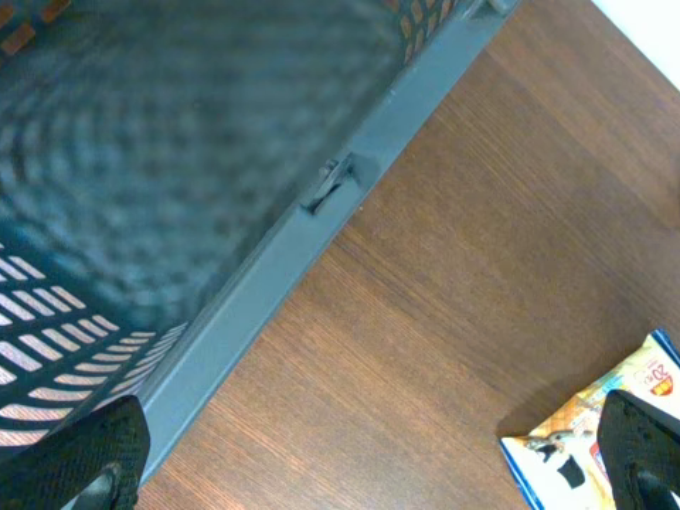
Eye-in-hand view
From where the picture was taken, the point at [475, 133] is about 47.1 cm away.
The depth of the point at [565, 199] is 48.0 cm.
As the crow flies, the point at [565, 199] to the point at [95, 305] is 46.0 cm.
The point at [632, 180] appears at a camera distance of 49.6 cm.
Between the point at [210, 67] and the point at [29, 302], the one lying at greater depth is the point at [210, 67].
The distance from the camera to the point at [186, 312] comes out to 38.3 cm.
